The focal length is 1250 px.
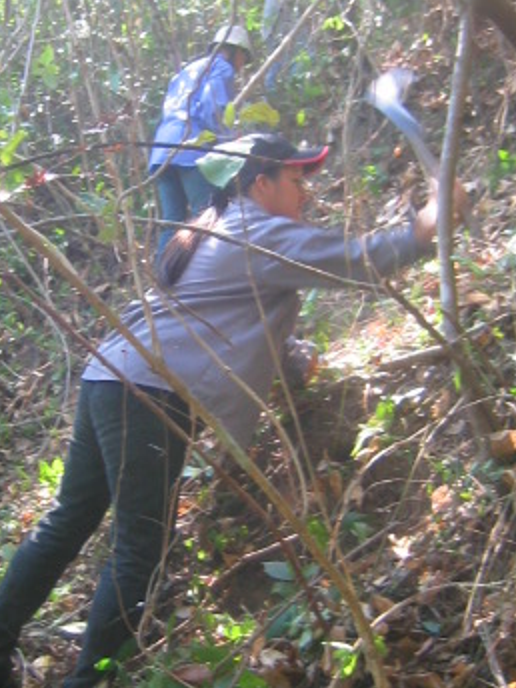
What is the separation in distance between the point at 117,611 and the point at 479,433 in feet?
4.02

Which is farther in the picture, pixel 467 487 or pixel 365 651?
pixel 467 487

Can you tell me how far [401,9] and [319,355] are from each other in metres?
2.64

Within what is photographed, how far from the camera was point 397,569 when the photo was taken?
153 inches

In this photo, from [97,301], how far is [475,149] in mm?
3408

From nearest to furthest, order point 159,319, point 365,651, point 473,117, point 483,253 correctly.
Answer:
1. point 365,651
2. point 159,319
3. point 483,253
4. point 473,117

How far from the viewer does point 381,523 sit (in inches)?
168

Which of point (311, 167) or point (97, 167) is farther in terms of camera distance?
point (97, 167)

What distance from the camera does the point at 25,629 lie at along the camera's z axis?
14.2ft

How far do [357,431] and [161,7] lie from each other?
10.2ft

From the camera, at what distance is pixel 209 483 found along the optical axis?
478 centimetres

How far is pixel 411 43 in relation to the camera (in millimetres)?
6736

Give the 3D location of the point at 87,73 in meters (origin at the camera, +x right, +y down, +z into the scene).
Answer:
(-0.76, -1.21, 5.55)

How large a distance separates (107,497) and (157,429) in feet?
1.21

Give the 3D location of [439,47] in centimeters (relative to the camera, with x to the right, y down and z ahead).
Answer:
(95, -156, 662)

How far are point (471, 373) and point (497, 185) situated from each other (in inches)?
71.5

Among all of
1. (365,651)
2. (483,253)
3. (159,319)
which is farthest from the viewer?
(483,253)

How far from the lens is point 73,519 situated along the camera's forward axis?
12.6 feet

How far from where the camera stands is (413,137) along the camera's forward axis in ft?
12.5

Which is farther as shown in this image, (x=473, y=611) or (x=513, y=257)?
(x=513, y=257)

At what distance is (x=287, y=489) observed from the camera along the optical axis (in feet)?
15.1

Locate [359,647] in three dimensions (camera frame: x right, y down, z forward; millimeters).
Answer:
(270, 814, 3372)

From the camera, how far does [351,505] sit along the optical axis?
429cm
